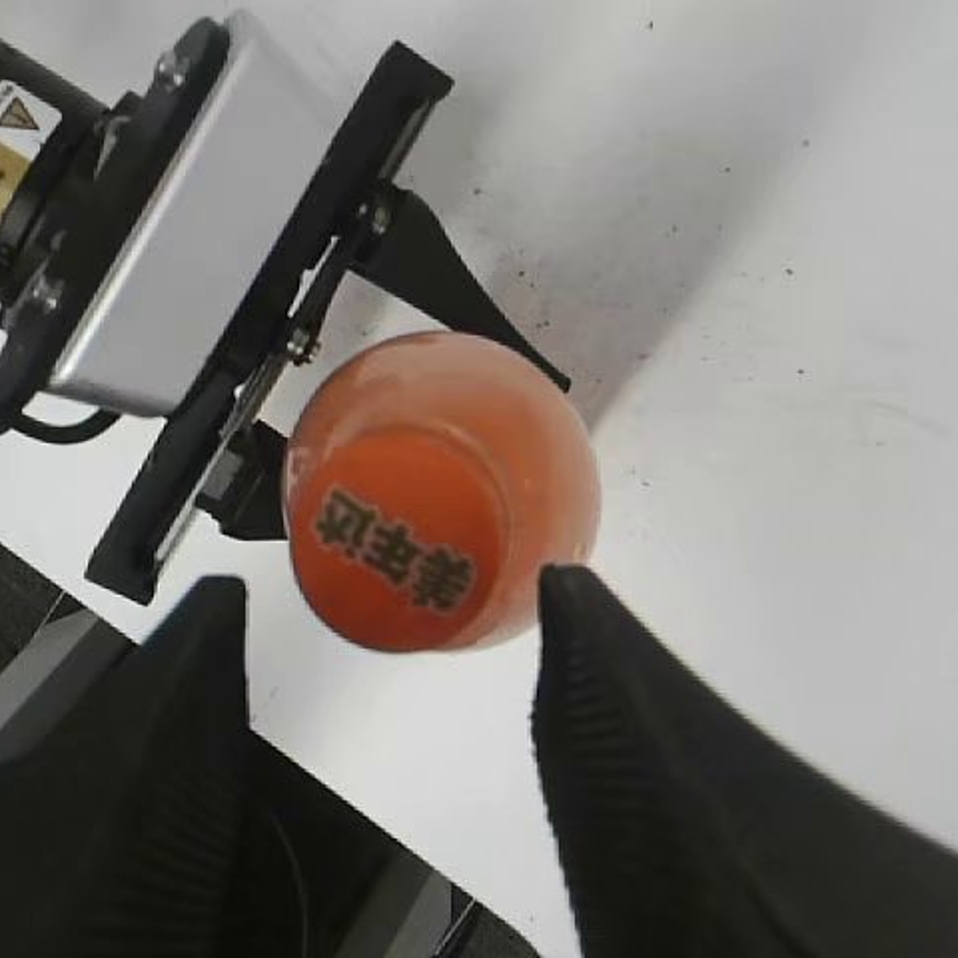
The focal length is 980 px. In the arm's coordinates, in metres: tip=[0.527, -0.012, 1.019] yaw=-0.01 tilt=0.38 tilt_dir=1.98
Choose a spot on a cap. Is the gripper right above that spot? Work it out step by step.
Cap: at (402, 541)
Going straight down, the gripper lands at: (395, 639)
Gap right in the image: about 0.001 m
Gap up in the image: about 0.013 m
Image right, in the arm's axes = (cos(yaw), sin(yaw)) = (cos(-0.01), sin(-0.01)) = (1.000, -0.010)
Image up, in the arm's axes = (-sin(yaw), cos(yaw)) = (0.010, 1.000)
Move = gap right * image right + gap up * image up = 0.001 * (1.000, -0.010) + 0.013 * (0.010, 1.000) = (0.001, 0.013) m
Goal = tip + move = (0.527, -0.012) + (0.001, 0.013) = (0.528, 0.001) m
Distance to move = sqrt(0.001^2 + 0.013^2) = 0.013 m
Lined up (within 0.02 m)? 0.013 < 0.02, so yes
